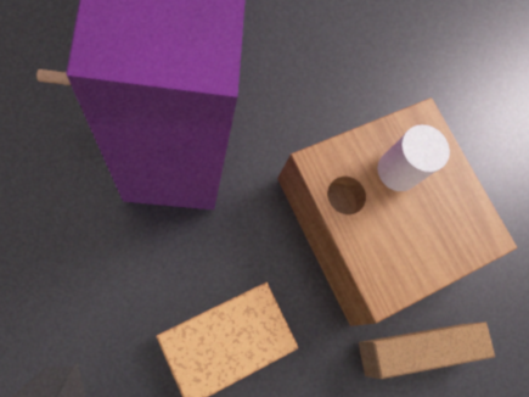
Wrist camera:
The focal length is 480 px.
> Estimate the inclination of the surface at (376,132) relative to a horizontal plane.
0°
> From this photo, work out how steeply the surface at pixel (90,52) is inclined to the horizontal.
0°
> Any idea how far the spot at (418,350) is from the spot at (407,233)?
52 mm
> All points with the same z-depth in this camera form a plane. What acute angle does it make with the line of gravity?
71°
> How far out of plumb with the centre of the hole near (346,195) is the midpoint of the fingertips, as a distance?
80 mm
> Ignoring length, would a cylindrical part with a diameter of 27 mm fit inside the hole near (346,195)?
nope
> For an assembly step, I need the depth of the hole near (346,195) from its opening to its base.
13 mm
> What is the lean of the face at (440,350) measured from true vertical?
90°
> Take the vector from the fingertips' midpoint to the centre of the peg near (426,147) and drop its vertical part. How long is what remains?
105 mm
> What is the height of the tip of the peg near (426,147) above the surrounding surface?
27 mm
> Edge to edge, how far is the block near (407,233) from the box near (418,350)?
8 mm
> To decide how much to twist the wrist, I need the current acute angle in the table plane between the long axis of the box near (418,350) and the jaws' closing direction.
6°
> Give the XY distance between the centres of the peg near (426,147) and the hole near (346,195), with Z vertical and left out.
28 mm
